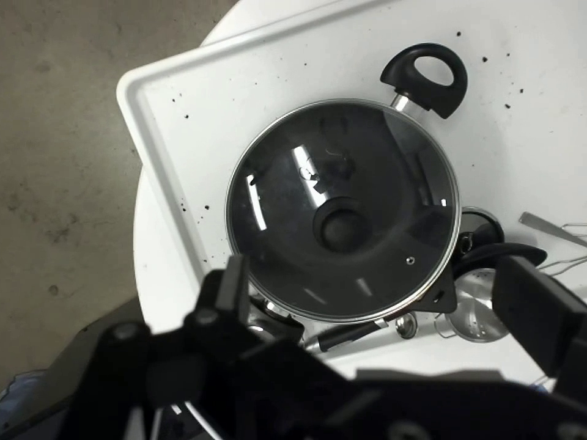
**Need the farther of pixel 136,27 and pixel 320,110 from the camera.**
pixel 136,27

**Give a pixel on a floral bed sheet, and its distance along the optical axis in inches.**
not found

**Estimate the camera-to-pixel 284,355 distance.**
3.7 inches

